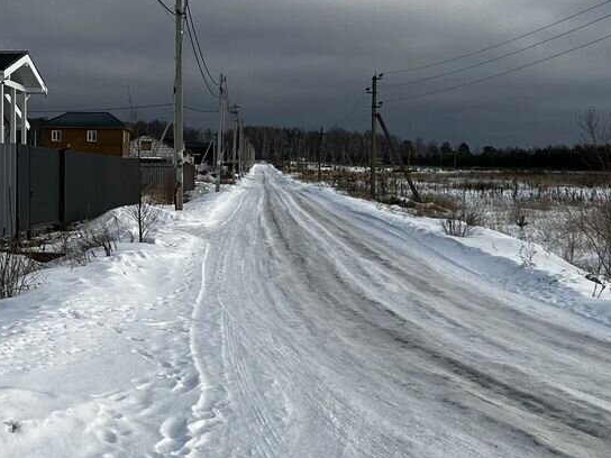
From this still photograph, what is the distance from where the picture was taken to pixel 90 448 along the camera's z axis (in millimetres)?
4954

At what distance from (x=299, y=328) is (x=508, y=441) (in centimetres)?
386

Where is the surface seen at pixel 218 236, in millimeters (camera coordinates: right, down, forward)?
(-2218, 173, 20495)

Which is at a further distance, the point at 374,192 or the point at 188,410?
the point at 374,192

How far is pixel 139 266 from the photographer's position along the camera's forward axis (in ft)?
43.3

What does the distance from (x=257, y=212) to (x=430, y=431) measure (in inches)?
986

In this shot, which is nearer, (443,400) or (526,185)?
(443,400)

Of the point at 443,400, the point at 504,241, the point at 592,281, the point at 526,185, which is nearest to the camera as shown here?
the point at 443,400

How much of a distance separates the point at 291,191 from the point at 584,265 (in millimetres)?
39500

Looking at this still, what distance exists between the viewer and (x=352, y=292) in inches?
477

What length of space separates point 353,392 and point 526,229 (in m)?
20.0

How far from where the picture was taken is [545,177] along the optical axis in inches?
2844

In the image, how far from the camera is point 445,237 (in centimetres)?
2075

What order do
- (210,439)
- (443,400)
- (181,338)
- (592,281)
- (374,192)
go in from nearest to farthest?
(210,439) → (443,400) → (181,338) → (592,281) → (374,192)

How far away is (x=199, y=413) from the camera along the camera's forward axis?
229 inches

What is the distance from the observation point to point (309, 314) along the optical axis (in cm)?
1009

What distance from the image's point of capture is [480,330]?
9.62 meters

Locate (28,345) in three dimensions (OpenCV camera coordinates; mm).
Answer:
(-2498, 1049, 7220)

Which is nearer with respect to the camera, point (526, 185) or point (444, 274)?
point (444, 274)

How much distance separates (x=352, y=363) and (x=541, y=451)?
250cm

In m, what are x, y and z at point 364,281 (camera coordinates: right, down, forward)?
(0.91, 0.81, 13.33)

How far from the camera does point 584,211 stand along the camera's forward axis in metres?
30.2

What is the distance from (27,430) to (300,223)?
20.7 meters
